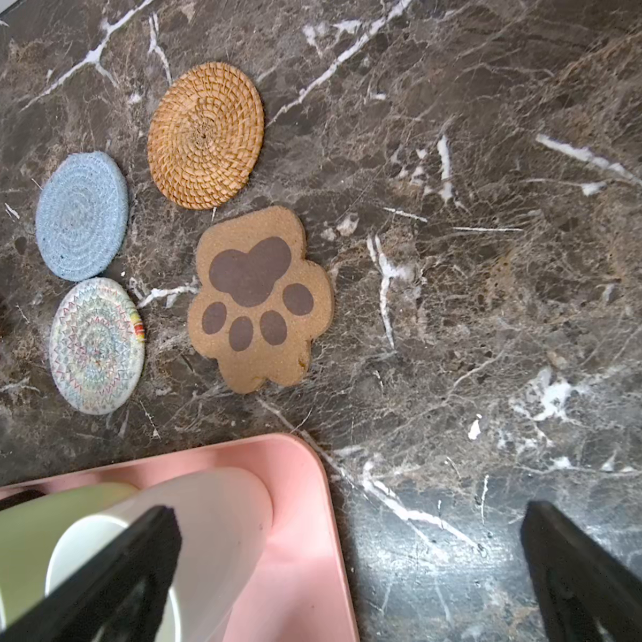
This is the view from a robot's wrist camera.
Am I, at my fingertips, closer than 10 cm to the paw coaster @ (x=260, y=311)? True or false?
false
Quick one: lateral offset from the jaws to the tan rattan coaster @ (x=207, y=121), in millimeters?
Roughly 113 mm to the left for the tan rattan coaster @ (x=207, y=121).
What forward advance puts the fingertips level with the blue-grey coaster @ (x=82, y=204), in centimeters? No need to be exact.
Around 26 cm to go.
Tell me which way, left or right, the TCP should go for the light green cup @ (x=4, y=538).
It's left for the light green cup @ (x=4, y=538).
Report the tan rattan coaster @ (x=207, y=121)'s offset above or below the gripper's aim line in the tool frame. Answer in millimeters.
For the arm to point straight at the tan rattan coaster @ (x=207, y=121), its up/down shift in the gripper's frame is 91 mm up.
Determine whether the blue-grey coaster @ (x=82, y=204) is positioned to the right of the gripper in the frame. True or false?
false
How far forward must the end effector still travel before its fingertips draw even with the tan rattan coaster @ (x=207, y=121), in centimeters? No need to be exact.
That'd be 25 cm.
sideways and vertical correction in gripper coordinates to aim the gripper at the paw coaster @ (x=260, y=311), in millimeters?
To center the paw coaster @ (x=260, y=311) on the tool axis, the gripper moves 65 mm to the left and 22 mm down.
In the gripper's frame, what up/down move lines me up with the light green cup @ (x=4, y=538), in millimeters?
The gripper's vertical error to the light green cup @ (x=4, y=538), expressed in its own frame, is 105 mm down.
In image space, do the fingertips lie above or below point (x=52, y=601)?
In the photo, the fingertips are above point (x=52, y=601).
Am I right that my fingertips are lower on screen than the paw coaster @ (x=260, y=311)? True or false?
True.
